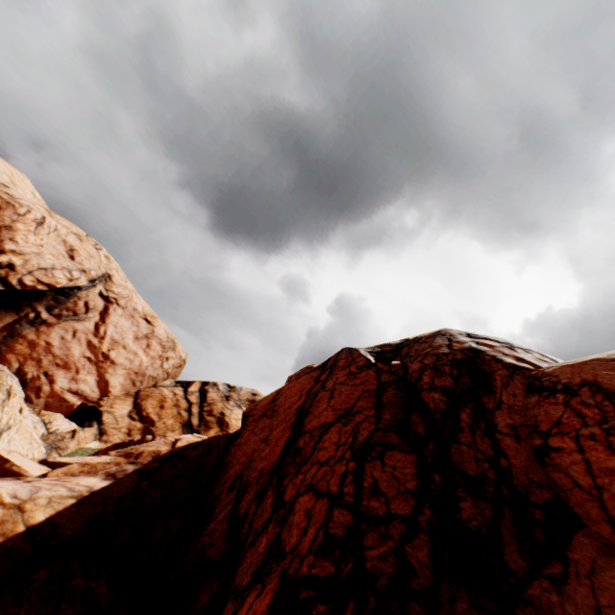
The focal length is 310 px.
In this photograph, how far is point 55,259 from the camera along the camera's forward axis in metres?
31.3

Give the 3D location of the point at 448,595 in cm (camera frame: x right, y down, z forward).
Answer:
(250, 512, 547)

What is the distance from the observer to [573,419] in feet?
23.6

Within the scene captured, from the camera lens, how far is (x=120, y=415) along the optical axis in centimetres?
3228

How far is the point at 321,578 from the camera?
18.3 feet

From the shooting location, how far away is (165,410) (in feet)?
114

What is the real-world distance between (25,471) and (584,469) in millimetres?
19024

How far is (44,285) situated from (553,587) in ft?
132

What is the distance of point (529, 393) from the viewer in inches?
342

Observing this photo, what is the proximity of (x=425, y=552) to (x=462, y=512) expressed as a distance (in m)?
1.19

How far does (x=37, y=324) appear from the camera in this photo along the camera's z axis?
31062mm

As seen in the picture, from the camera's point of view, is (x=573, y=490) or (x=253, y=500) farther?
(x=253, y=500)

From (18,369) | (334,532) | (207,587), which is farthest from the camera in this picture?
(18,369)

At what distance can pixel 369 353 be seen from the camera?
43.9 ft

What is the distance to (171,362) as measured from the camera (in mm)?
41188

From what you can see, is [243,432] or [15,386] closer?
[243,432]

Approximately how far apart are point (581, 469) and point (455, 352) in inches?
178

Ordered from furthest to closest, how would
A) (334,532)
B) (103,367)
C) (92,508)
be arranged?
(103,367), (92,508), (334,532)

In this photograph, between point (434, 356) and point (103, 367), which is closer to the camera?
point (434, 356)

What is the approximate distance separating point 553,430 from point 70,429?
34.2 meters

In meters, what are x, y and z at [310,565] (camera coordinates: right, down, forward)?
(0.06, 4.80, 5.71)

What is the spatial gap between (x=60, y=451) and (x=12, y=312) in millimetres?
15305

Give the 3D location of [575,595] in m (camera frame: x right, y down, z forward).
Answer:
(4.49, 4.83, 5.16)
